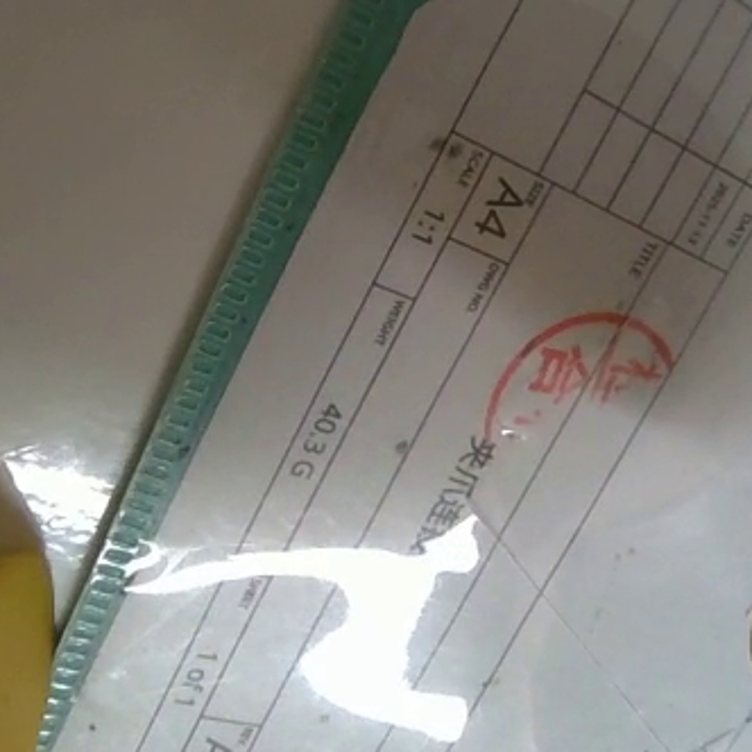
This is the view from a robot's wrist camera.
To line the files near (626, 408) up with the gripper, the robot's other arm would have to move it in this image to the left.
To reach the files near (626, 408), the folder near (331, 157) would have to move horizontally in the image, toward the right.
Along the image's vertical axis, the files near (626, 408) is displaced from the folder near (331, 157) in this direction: down.
